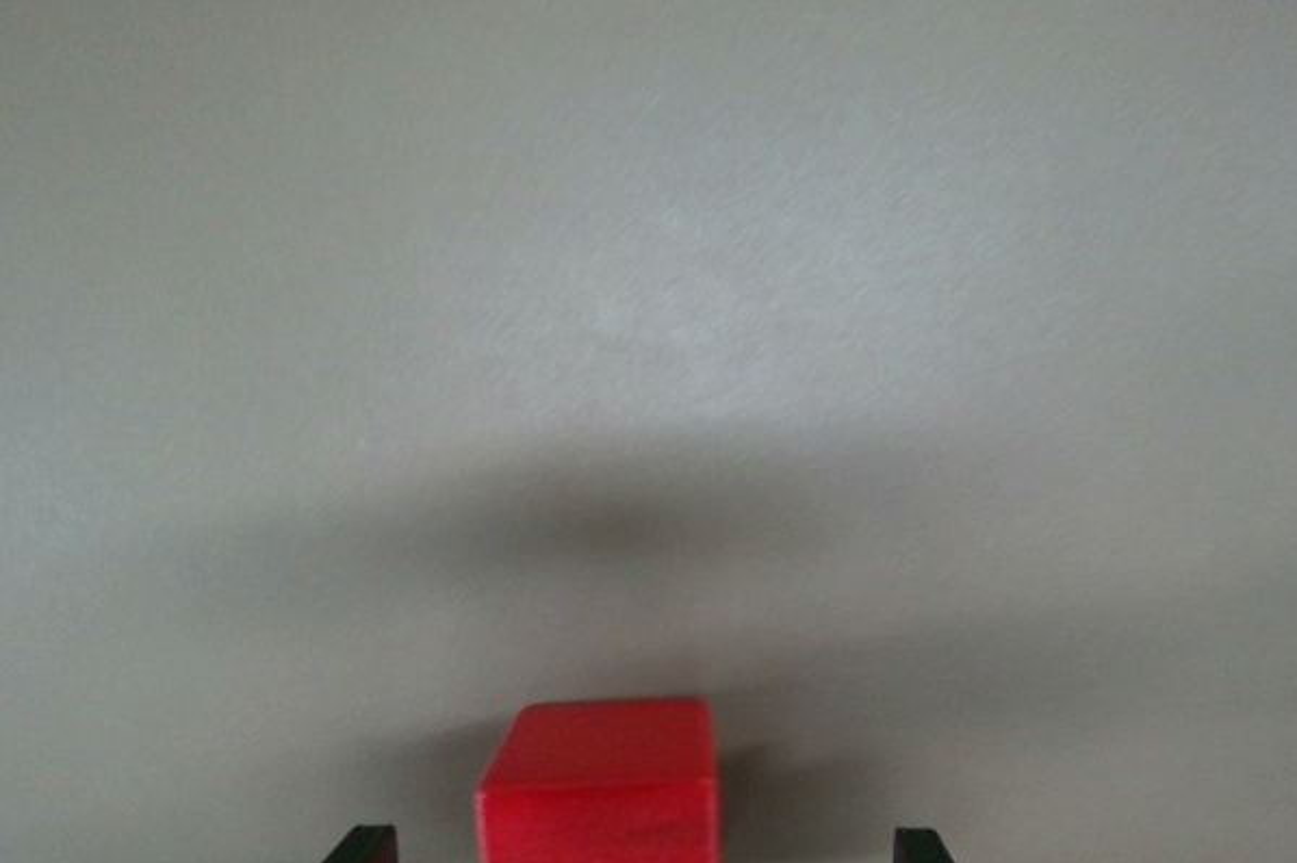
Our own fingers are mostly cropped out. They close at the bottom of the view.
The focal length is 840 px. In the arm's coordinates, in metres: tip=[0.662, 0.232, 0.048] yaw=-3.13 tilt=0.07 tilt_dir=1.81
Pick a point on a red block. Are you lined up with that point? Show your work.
Red block: pixel (601, 846)
Spot straight below the gripper: (650, 814)
Error right in the image ≈ -0.010 m
Error up in the image ≈ -0.008 m
Image right, in the arm's axes = (cos(yaw), sin(yaw)) = (cos(-3.13), sin(-3.13)) = (-1.000, -0.012)
Image up, in the arm's axes = (-sin(yaw), cos(yaw)) = (0.012, -1.000)
Move = error right × image right + error up × image up = -0.010 × (-1.000, -0.012) + (-0.008) × (0.012, -1.000) = (0.010, 0.008) m
New position = tip + move = (0.662, 0.232) + (0.010, 0.008) = (0.672, 0.240) m
Distance to move = √(0.010² + 0.008²) = 0.013 m
Lined up (within 0.02 m)? 0.013 < 0.02, so yes
